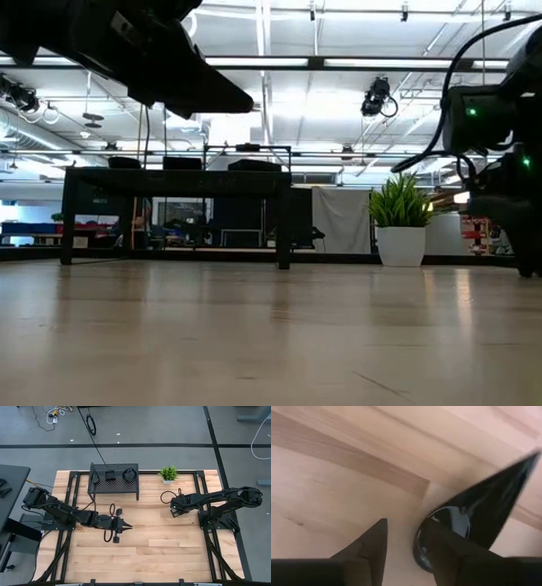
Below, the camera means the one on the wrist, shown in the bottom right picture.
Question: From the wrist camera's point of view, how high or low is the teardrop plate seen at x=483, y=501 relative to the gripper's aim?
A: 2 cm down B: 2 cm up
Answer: B

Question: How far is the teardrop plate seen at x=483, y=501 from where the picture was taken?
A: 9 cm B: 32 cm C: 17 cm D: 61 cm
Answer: A

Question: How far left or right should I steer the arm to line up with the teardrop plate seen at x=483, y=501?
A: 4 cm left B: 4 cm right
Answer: B

